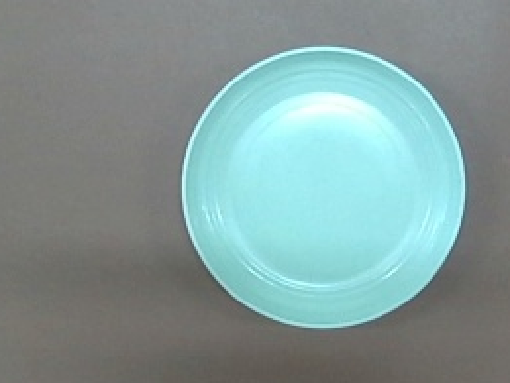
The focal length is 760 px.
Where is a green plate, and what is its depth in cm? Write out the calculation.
Position in the image: (324, 187)
Edges: (181, 188), (465, 188)
Size in pixels = 465 - 181 = 284 px
Real size ≈ 19.8 cm
Depth = focal length · real size / size in pixels = 760 · 19.8 / 284 = 53.0 cm
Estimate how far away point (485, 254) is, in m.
0.56
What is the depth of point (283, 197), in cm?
55.0
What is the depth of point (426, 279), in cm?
54.2
